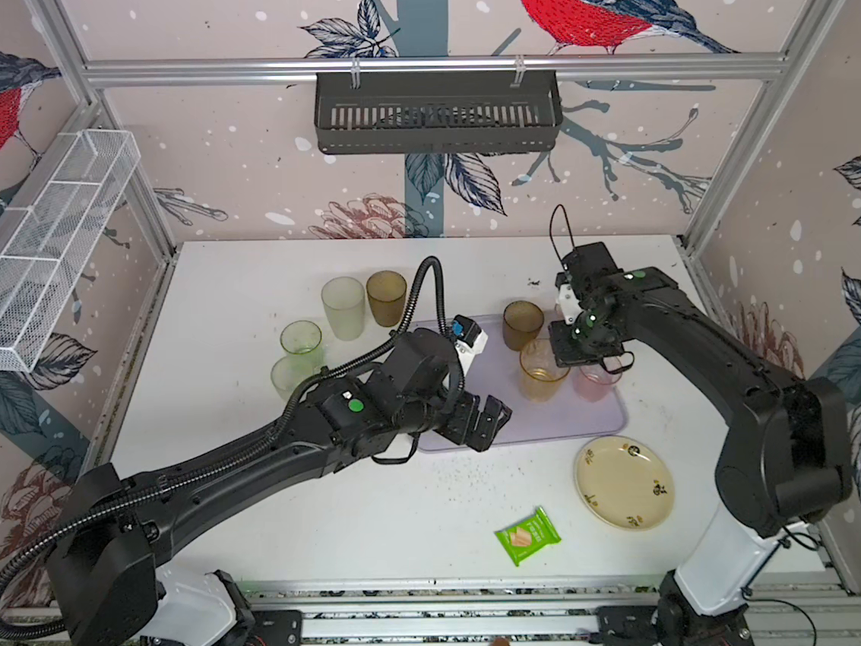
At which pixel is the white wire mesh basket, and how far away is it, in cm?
(4, 327), 70.5 cm
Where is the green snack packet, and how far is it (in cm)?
(534, 533), 82.2 cm
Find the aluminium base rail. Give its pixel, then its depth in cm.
(280, 616), 76.0 cm
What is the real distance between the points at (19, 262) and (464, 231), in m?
0.831
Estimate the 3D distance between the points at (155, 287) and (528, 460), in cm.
86.1
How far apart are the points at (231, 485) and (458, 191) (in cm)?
84.8
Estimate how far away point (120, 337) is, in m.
1.130
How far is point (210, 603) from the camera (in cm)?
58.8
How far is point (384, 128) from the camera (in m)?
1.063
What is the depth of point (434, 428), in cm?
65.5
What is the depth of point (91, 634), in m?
0.406
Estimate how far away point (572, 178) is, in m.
1.152
